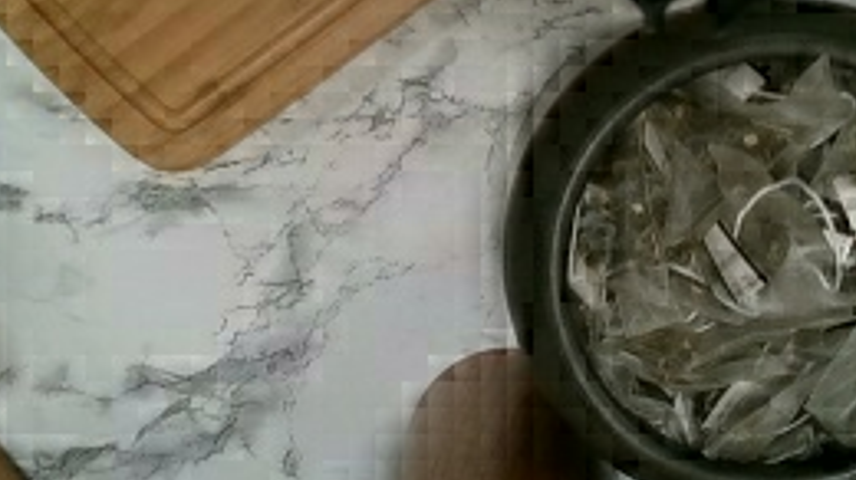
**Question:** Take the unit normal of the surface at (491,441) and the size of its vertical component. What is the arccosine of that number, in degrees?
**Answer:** Roughly 89 deg

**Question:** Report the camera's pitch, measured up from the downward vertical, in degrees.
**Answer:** Roughly 11 deg

